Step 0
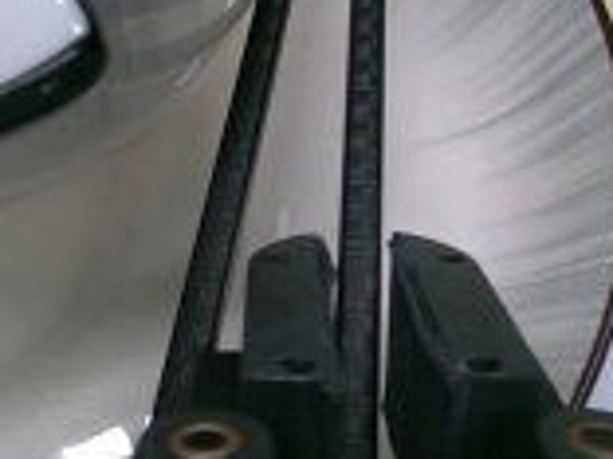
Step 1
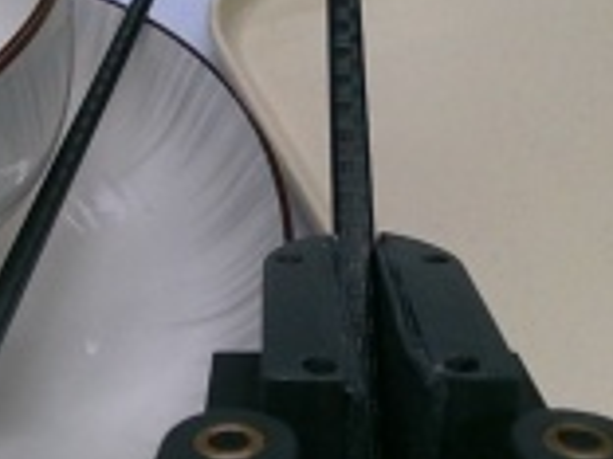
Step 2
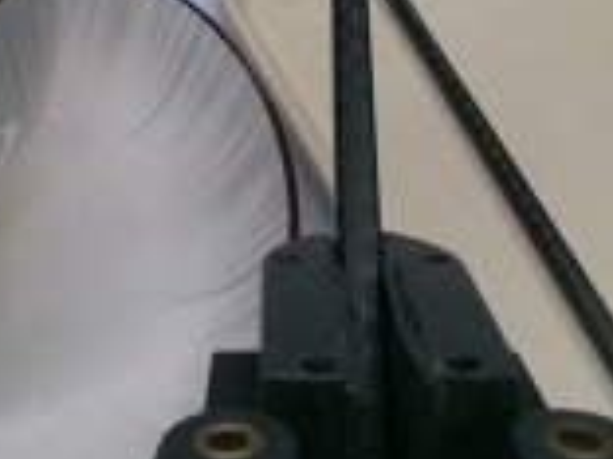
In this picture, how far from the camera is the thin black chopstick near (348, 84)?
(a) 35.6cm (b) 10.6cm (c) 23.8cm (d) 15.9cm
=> (b)
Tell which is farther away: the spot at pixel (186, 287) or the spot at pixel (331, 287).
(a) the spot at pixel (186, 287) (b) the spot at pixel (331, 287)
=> (a)
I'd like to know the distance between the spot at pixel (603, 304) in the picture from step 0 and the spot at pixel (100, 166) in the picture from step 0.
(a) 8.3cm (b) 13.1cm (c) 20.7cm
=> (a)
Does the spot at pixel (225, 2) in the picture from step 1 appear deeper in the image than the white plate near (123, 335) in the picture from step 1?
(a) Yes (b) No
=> (a)
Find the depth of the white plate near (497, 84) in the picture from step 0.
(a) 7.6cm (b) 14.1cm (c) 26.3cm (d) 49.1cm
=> (b)
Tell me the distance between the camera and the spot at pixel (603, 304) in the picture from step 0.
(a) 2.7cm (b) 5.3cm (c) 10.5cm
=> (c)
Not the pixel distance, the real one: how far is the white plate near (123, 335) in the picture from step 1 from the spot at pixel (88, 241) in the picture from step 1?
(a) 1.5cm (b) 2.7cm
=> (b)
